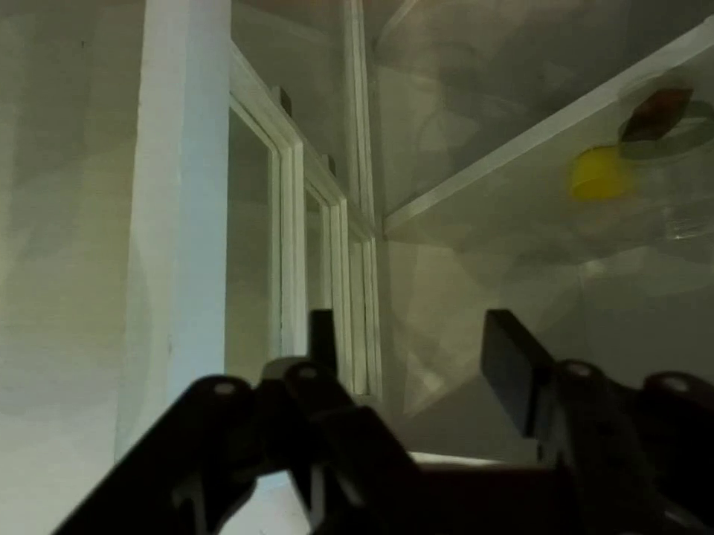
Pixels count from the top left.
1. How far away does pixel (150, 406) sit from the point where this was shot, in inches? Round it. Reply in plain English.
About 7 in from the camera.
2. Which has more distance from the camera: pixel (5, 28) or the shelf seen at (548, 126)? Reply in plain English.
Pixel (5, 28) is further.
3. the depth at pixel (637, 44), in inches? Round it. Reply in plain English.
Around 16 in.
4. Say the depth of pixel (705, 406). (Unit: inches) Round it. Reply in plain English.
Estimated at 5 in.
